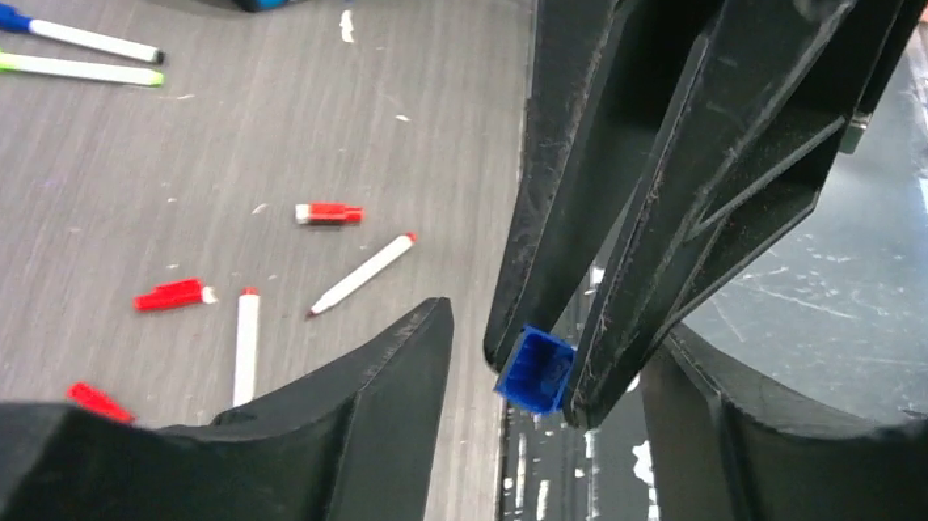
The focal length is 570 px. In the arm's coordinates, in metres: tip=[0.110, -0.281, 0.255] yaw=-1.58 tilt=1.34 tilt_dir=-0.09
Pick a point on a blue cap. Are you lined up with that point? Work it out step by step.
Blue cap: at (531, 382)
Going straight down, the gripper lands at: (539, 316)
Offset right in the picture ~ -0.013 m
Offset up in the picture ~ -0.026 m
Picture right, in the arm's axes = (cos(yaw), sin(yaw)) = (cos(-1.58), sin(-1.58)) = (-0.009, -1.000)
Picture up, in the arm's axes = (-sin(yaw), cos(yaw)) = (1.000, -0.009)
Move = offset right * picture right + offset up * picture up = -0.013 * (-0.009, -1.000) + (-0.026) * (1.000, -0.009) = (-0.026, 0.013) m
New position = tip + move = (0.110, -0.281) + (-0.026, 0.013) = (0.084, -0.268) m
Length of the move = sqrt((-0.026)**2 + 0.013**2) = 0.029 m
Lined up (within 0.02 m)? 0.029 >= 0.02, so no
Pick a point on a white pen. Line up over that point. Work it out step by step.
White pen: at (400, 245)
Going straight down, the gripper lands at: (539, 316)
Offset right in the picture ~ -0.026 m
Offset up in the picture ~ 0.122 m
Picture right, in the arm's axes = (cos(yaw), sin(yaw)) = (cos(-1.58), sin(-1.58)) = (-0.009, -1.000)
Picture up, in the arm's axes = (-sin(yaw), cos(yaw)) = (1.000, -0.009)
Move = offset right * picture right + offset up * picture up = -0.026 * (-0.009, -1.000) + 0.122 * (1.000, -0.009) = (0.122, 0.025) m
New position = tip + move = (0.110, -0.281) + (0.122, 0.025) = (0.232, -0.256) m
Length of the move = sqrt(0.122**2 + 0.025**2) = 0.125 m
Lined up already (within 0.02 m)? 0.125 >= 0.02, so no
